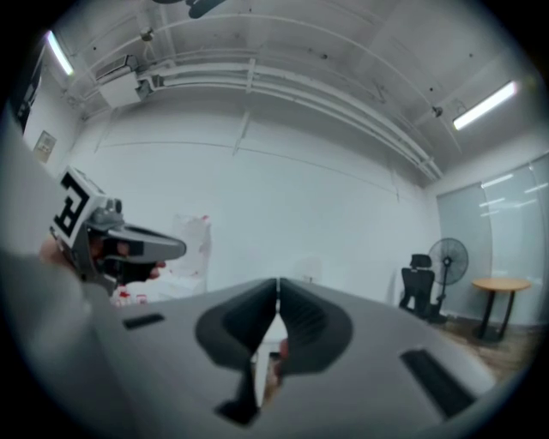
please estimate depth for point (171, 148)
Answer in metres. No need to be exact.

I'd estimate 1.1 metres.

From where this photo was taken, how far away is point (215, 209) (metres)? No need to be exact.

Roughly 1.1 metres from the viewpoint.

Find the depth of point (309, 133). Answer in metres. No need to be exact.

It's roughly 1.5 metres from the lens.

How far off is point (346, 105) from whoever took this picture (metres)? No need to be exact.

Somewhere near 1.1 metres.

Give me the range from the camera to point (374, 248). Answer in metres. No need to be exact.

1.4 metres, roughly.

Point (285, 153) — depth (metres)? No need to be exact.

Maybe 1.3 metres.

